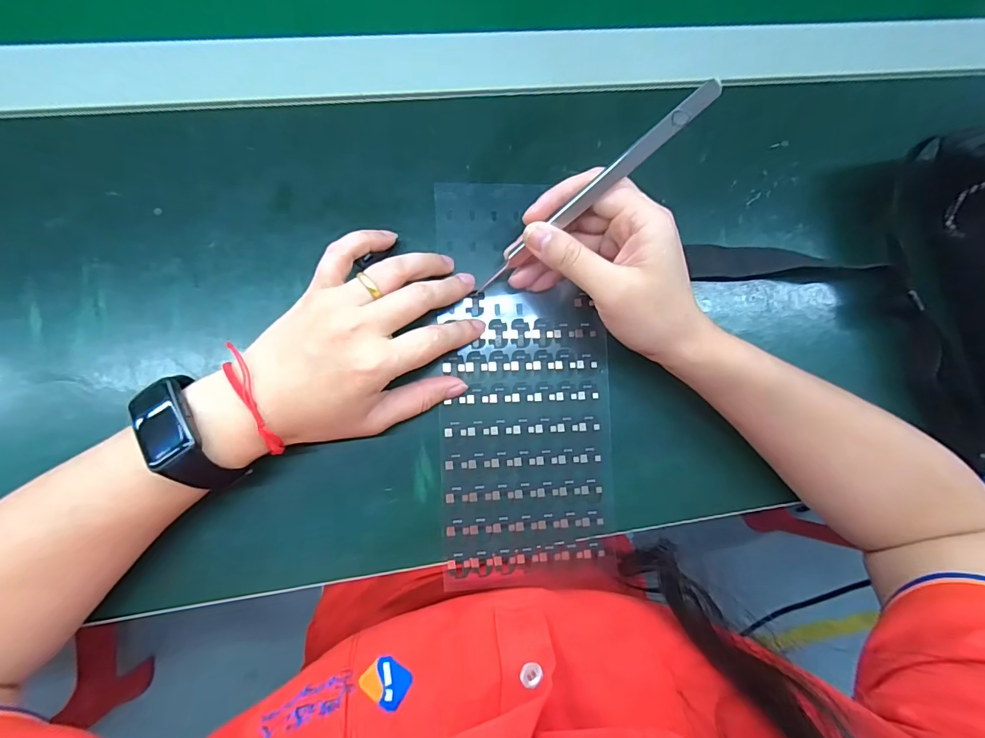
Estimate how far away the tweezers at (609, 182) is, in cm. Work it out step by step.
Edge pixels: (477, 290), (721, 84)
Physical span across the line of sight ≈ 17.4 cm
Apparent span = √((721 − 477)² + (290 − 84)²) = 319 px
Focal length ≈ 460 px
Depth = focal length × physical span / apparent span = 460 × 17.4 / 319 = 25.1 cm
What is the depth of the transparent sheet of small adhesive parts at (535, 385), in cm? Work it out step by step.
Edge pixels: (517, 184), (528, 584)
Physical span across the line of sight ≈ 26.2 cm
Apparent span = √((528 − 517)² + (584 − 184)²) = 400 px
Depth = focal length × physical span / apparent span = 460 × 26.2 / 400 = 30.1 cm
